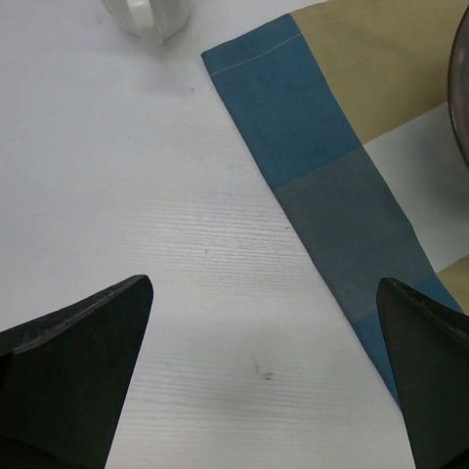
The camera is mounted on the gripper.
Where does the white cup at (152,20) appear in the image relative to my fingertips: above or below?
In the image, the white cup at (152,20) is above the fingertips.

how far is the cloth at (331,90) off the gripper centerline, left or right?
My estimate is 55mm to the right.

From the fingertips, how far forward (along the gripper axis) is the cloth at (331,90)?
Around 260mm forward.

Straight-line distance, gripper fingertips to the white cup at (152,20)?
Distance is 286mm.

